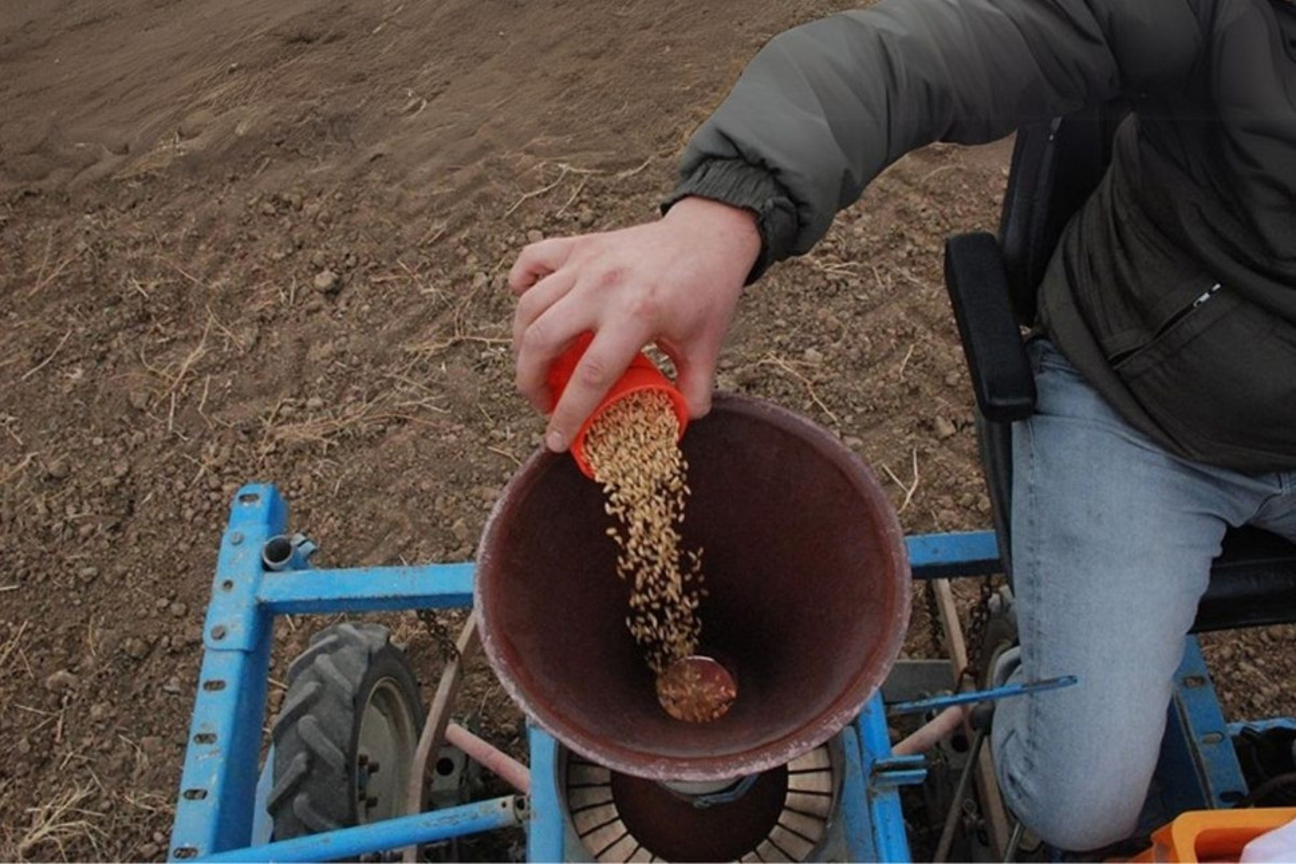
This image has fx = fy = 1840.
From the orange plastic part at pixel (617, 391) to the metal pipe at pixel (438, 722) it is 1.6ft.
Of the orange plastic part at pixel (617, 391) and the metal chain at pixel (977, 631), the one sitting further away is the metal chain.
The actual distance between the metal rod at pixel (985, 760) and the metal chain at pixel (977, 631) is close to 0.3ft.
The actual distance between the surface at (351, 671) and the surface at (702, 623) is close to 1.1ft.
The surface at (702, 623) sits 4.5ft from the camera.
